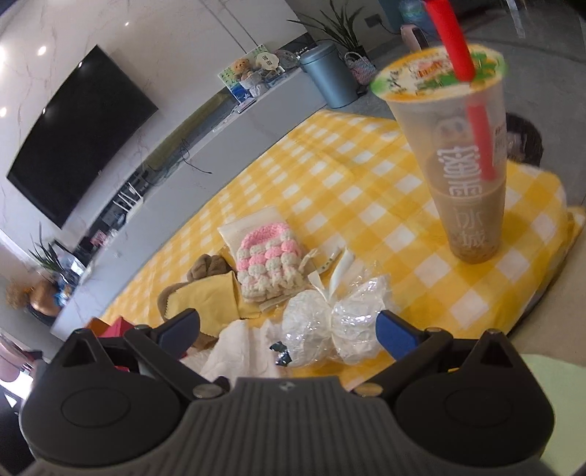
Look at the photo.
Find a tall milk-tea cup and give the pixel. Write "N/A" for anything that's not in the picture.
(465, 161)
